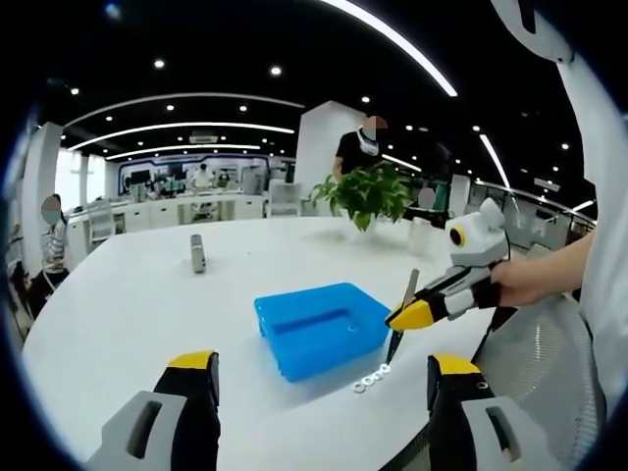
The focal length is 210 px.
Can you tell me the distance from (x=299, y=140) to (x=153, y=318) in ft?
13.369

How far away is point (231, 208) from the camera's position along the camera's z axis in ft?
8.479

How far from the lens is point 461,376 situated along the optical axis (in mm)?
72

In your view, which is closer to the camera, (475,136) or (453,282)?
(453,282)

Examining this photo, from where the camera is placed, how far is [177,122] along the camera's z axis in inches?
116.60

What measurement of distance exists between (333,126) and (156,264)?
3.247 m

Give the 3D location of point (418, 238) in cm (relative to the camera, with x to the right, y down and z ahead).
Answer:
(33.6, -6.3, 69.9)

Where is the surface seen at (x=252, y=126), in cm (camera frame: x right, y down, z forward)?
(-177.7, -316.2, 407.6)

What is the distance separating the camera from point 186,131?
384.4 centimetres

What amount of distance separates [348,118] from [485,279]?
11.851ft

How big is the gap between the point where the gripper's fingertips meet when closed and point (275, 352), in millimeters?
121

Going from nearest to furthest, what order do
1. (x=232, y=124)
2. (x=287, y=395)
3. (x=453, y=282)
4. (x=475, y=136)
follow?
(x=287, y=395) → (x=453, y=282) → (x=475, y=136) → (x=232, y=124)

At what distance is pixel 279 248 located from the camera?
2.173ft

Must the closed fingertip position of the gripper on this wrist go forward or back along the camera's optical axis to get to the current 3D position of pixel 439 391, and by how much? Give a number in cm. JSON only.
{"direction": "back", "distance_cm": 4.6}

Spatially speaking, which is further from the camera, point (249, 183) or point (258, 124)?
point (258, 124)

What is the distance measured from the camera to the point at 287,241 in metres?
0.747

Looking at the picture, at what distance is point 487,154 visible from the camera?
10.360 feet

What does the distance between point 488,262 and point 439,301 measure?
0.078 metres

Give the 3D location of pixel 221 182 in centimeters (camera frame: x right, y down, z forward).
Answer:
(-275.6, -195.8, 470.9)

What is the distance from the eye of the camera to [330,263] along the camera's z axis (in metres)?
0.581

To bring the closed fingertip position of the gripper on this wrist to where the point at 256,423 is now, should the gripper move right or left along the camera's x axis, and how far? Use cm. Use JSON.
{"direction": "left", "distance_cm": 7.2}

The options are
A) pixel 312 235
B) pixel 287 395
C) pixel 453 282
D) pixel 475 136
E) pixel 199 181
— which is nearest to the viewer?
pixel 287 395

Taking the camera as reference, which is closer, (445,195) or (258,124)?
(445,195)

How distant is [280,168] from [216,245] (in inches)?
211.80

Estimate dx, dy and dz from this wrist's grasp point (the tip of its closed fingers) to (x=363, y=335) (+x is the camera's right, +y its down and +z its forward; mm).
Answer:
(42, 37, 121)

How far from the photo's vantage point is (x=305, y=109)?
3.320 m

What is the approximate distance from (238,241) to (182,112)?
4.618 meters
